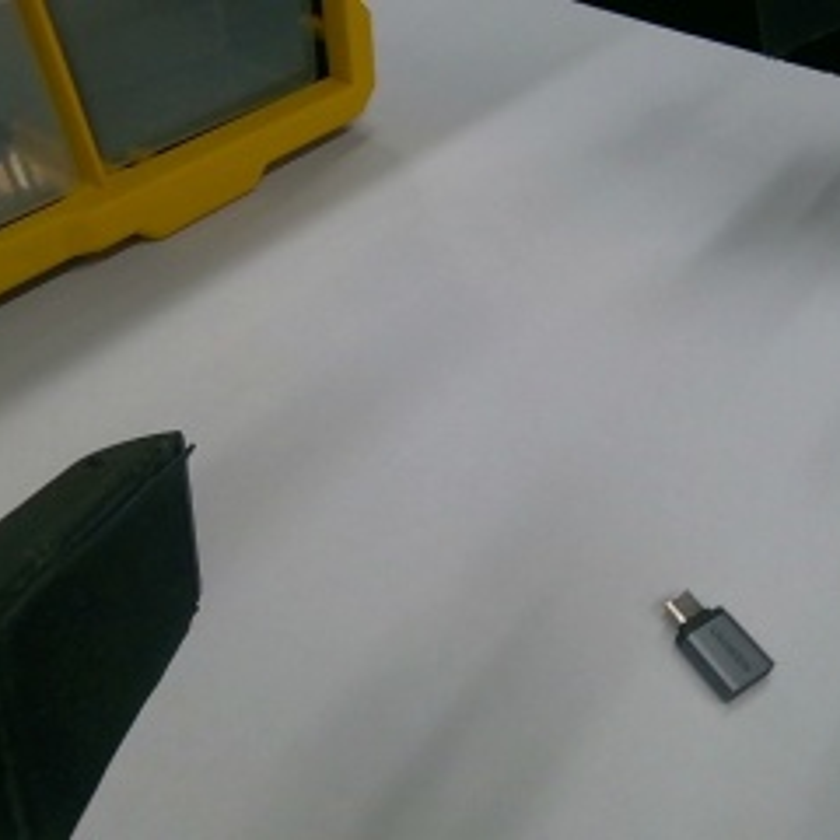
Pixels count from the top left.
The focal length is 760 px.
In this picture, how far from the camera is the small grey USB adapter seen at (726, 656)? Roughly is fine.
approximately 18 cm

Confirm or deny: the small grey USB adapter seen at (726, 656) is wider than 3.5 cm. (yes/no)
no

